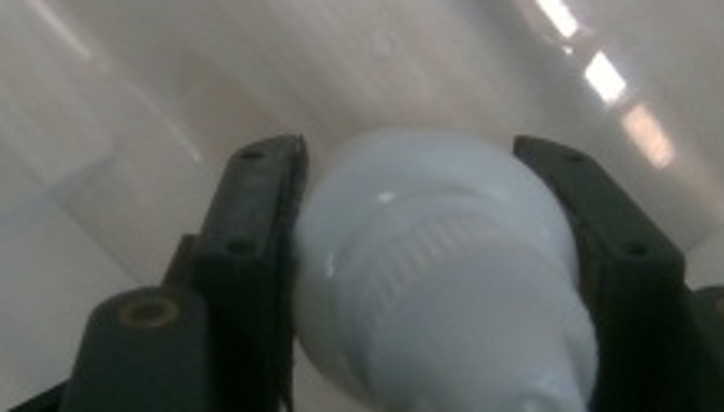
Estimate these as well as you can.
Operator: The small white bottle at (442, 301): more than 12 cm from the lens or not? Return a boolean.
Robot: false
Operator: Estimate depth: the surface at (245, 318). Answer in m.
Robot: 0.076 m or so.
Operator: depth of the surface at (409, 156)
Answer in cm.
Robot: Looks like 8.4 cm.
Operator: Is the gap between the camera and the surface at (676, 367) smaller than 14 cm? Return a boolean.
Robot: true
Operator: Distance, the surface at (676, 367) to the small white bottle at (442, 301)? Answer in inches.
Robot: Best guess: 1.1 in.
